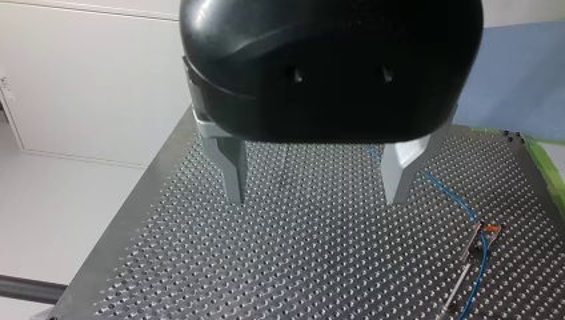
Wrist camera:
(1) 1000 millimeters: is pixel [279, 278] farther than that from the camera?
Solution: Nope.
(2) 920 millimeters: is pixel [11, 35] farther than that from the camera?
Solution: Yep.
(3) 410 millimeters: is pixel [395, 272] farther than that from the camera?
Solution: Yep.
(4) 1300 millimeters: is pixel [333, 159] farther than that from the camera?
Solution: Nope.
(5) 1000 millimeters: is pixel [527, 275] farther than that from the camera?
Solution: Nope.
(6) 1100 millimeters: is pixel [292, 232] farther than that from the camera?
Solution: Nope.
